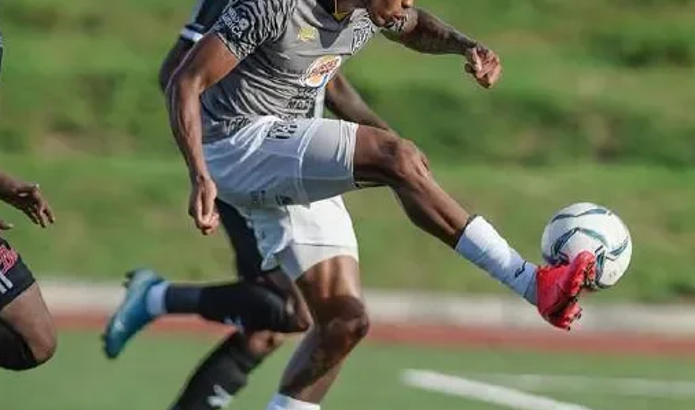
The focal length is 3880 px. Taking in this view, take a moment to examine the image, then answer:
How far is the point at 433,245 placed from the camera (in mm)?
35876

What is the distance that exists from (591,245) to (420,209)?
646 mm

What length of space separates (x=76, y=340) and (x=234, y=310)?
10.9 m

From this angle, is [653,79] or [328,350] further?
[653,79]

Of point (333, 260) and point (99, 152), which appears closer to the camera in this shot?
point (333, 260)

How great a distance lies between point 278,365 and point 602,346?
3.97 metres

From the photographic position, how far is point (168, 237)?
3623 centimetres

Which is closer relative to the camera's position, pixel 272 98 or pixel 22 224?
pixel 272 98

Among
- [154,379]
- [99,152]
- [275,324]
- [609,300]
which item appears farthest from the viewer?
[99,152]

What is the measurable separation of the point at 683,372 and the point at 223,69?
12.6 m

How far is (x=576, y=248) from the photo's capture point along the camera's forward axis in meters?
14.4

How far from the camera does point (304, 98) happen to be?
1603cm

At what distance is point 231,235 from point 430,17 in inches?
73.4

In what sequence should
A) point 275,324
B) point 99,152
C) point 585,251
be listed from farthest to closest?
point 99,152, point 275,324, point 585,251

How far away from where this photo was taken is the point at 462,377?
2546cm

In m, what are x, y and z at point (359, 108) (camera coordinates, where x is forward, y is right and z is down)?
(17.53, 0.05, -0.44)

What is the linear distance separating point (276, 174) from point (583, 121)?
27489 mm

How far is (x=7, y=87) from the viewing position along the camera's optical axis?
143 feet

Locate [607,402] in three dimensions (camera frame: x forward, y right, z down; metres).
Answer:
(23.35, 1.56, 1.18)

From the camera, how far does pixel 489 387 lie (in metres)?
24.5

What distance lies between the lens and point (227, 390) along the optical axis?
1690 centimetres

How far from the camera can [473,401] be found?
76.0ft

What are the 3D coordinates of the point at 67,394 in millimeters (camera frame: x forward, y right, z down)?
(22911, -1652, 1116)
